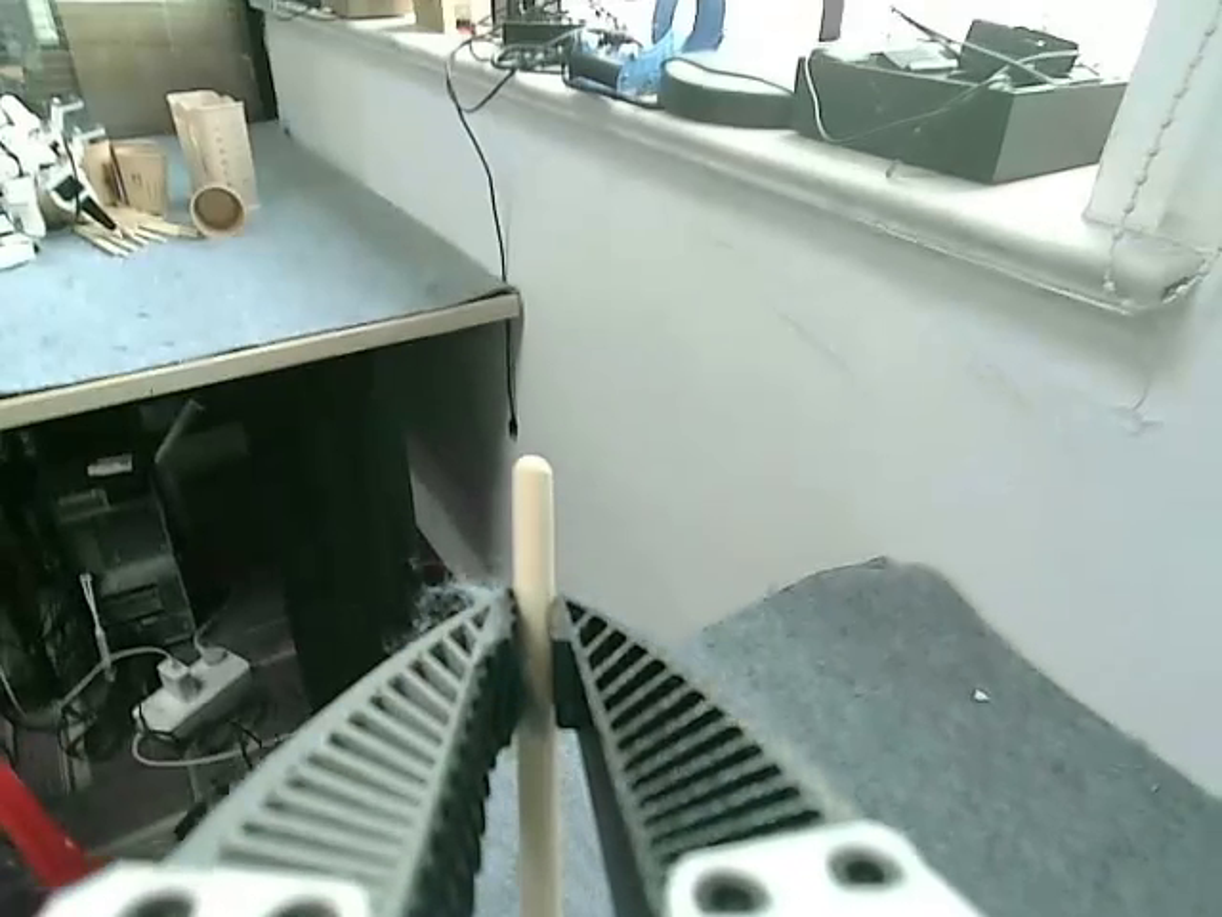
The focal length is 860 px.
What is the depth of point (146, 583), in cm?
116.9
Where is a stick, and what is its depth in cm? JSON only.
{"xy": [531, 472], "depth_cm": 13.0}
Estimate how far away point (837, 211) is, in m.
0.611
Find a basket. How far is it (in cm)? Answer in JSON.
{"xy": [210, 119], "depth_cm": 104.2}
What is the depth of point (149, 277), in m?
0.971
